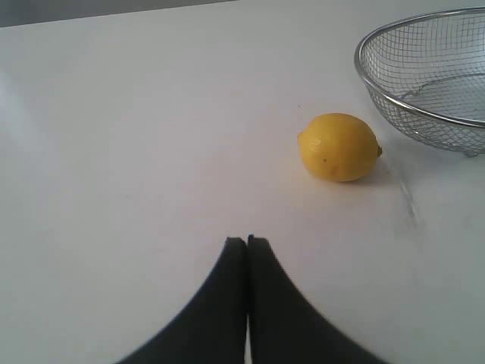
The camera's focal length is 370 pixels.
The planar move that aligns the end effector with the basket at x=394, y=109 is 5 in right and 0 in up.
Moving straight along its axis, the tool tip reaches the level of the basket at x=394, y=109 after 8 in.
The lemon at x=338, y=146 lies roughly 7 in from the fingertips.
